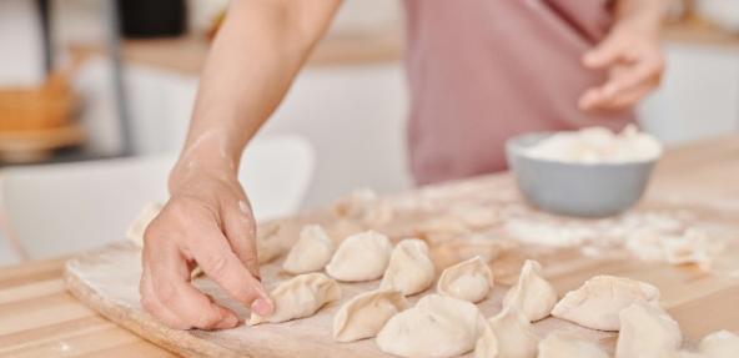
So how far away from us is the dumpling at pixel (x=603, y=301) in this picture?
Around 1.18 meters.
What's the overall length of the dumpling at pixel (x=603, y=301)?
Around 0.09 meters.
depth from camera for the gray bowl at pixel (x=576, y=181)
Around 1.48 meters.
